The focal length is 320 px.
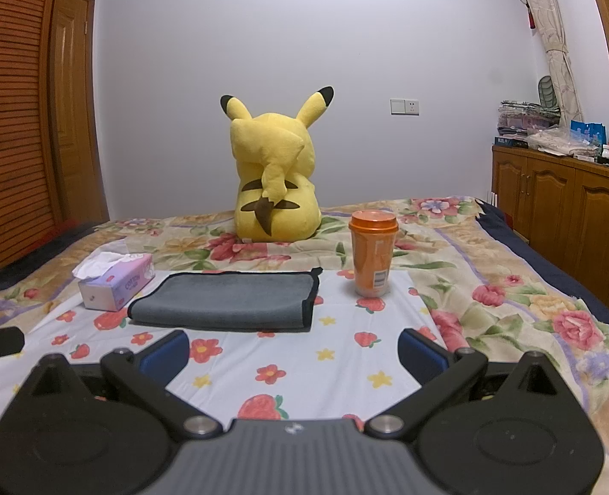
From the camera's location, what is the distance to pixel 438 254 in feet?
2.369

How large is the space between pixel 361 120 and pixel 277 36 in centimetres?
70.5

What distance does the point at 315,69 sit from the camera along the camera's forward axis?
1.606m

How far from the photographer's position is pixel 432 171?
1.777 metres

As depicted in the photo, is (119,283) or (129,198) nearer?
(119,283)

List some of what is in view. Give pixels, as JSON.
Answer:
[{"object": "wooden cabinet", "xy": [568, 216]}]

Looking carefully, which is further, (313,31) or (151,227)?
(313,31)

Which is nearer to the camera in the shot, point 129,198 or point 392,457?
point 392,457

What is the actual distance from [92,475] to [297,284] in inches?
21.01

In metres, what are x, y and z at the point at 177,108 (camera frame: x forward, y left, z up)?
(1.692, 0.768, 0.855)

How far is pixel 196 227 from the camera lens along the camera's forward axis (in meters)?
1.059

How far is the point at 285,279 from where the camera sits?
23.20 inches

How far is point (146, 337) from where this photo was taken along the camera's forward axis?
1.394 ft

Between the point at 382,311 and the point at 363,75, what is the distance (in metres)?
1.573

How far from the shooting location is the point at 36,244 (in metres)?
0.752

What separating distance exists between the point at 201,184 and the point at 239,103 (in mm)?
1031

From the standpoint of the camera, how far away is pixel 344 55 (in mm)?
1567

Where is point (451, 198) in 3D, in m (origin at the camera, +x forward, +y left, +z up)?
(1.072, -0.543, 0.183)
